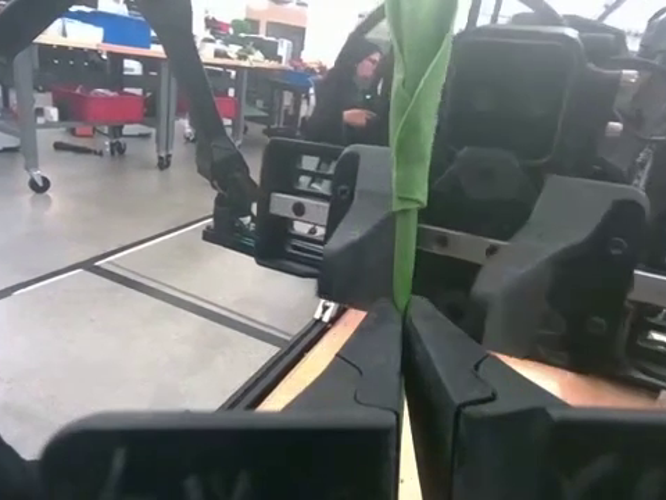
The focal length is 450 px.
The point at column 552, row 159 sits sixteen centimetres from the camera.
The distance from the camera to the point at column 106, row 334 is one hundred seventy-six centimetres.
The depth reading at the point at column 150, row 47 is three hundred twenty-eight centimetres.
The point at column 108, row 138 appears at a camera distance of three hundred ninety-one centimetres.
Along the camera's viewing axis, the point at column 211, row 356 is one hundred seventy-two centimetres out.
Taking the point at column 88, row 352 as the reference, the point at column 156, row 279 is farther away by fifty-four centimetres.
